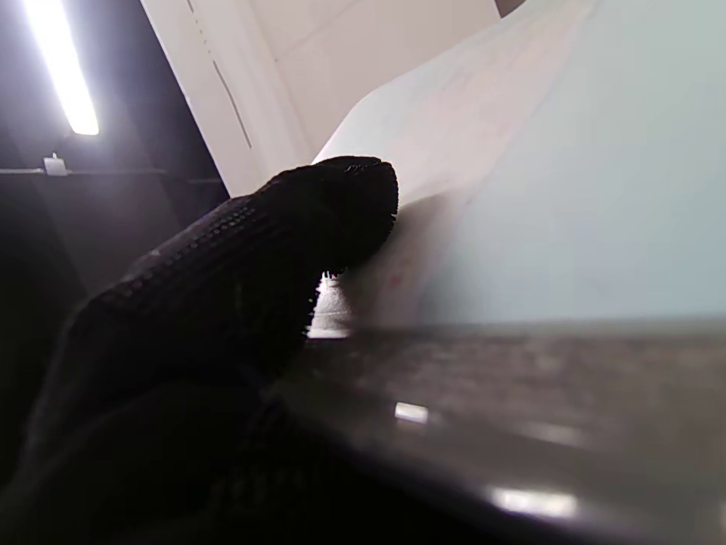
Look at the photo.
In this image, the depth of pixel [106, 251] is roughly 6 feet.
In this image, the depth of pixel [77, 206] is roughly 6 feet.
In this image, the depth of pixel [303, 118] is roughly 3 feet.
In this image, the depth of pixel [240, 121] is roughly 3 feet.
